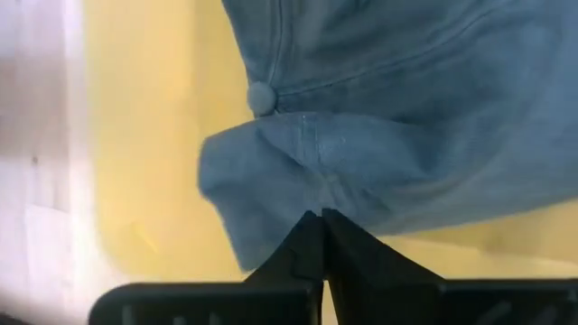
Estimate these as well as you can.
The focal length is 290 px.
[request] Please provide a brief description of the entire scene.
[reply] A blue-grey fabric item with visible seams and a small round, button-like piece lies on a pale yellow surface. The dark gripper enters from the bottom of the view and appears close to the fabric. A lighter, pinkish-white area is visible along the left side.
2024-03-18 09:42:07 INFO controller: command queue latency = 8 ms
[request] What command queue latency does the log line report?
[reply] The reported command queue latency is 8 ms.
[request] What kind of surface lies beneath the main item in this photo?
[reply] The item rests on a plain, pale yellow surface.
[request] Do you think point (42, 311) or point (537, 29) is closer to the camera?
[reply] The nearer one is point (537, 29).
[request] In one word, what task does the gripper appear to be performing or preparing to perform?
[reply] Grasping
